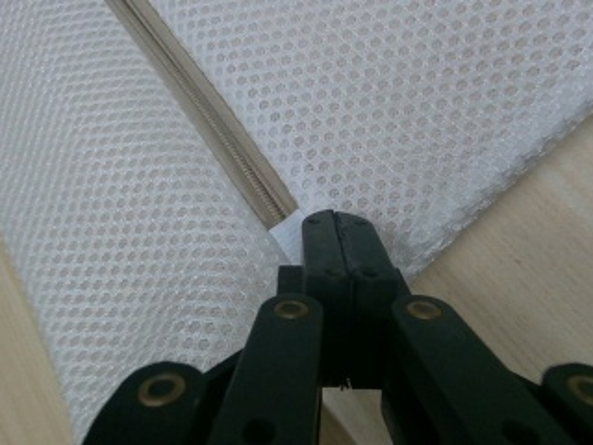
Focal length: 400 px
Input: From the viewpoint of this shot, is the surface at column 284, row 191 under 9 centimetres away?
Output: no
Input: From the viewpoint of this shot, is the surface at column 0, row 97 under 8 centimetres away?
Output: no
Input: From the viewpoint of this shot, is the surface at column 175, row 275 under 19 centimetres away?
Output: yes
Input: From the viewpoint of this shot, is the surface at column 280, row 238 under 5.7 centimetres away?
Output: no
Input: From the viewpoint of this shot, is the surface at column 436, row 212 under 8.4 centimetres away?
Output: no
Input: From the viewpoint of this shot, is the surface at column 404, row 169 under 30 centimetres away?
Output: yes
